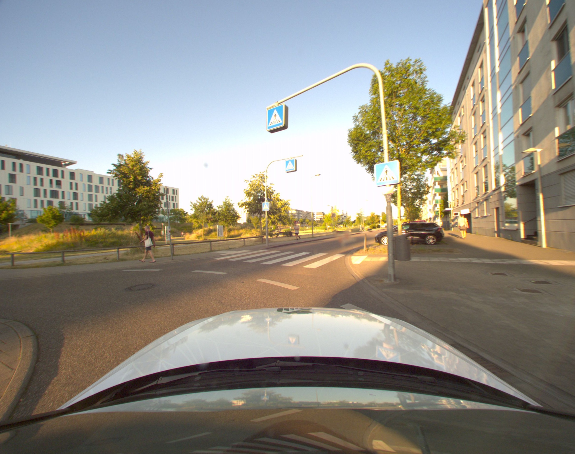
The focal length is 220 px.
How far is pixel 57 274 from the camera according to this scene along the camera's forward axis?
26.6 ft

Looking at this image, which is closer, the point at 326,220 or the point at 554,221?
the point at 554,221

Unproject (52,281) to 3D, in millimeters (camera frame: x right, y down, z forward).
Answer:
(-7831, 1796, 7031)

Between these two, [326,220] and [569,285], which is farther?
[326,220]

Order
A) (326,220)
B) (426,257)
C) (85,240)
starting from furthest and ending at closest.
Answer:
(326,220)
(85,240)
(426,257)

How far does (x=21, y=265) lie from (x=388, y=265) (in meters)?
17.7

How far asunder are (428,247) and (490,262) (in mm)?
5184

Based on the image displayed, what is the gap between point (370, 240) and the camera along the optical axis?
20.9m

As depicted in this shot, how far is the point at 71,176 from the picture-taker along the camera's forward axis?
74.4 m

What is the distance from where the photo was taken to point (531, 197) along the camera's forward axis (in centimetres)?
1209

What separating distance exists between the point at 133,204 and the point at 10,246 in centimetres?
2086

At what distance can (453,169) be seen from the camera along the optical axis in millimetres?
32353

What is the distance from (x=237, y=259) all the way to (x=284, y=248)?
4630 mm

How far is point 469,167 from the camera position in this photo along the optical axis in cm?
2323

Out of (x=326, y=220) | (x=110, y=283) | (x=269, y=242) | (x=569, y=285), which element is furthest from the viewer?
(x=326, y=220)

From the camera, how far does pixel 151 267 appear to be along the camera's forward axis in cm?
905

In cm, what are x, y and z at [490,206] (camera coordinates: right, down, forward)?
(1603, -152, 1736)

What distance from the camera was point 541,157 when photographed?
10.1m

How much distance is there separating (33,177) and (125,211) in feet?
291

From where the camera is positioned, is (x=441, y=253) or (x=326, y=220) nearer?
(x=441, y=253)

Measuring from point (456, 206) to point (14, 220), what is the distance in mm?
49810

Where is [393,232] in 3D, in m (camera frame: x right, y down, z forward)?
(7.08, 0.50, 14.95)

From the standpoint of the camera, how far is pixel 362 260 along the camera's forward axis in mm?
8973
